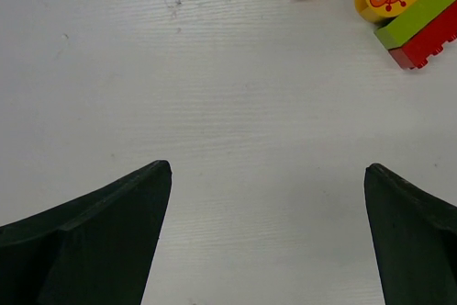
> Is the gripper lined up with the green-on-red lego at (417, 16) to within 0.05 m?
A. No
B. Yes
A. No
> depth of the green-on-red lego at (417, 16)
A. 0.27 m
B. 0.08 m
C. 0.15 m
A. 0.27 m
